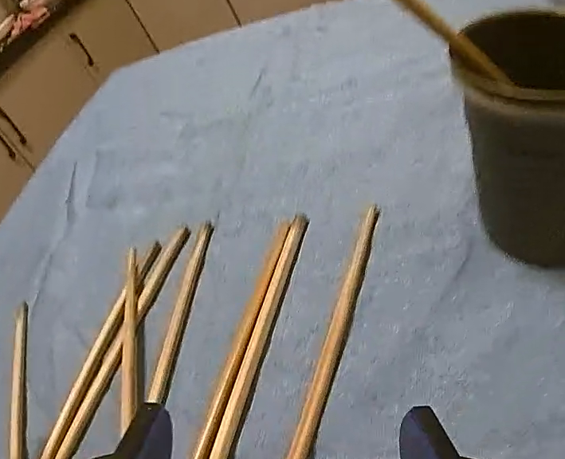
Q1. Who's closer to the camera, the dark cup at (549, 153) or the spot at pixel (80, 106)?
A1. The dark cup at (549, 153).

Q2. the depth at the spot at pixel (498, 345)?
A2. 192 mm.

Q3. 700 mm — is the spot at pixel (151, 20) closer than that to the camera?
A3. No.

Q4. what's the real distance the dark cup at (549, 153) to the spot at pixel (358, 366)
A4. 123 mm.

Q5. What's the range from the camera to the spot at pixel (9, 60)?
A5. 1112 mm.

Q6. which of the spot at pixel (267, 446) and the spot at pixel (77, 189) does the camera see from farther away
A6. The spot at pixel (77, 189).

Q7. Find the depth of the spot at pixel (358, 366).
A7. 211 mm.

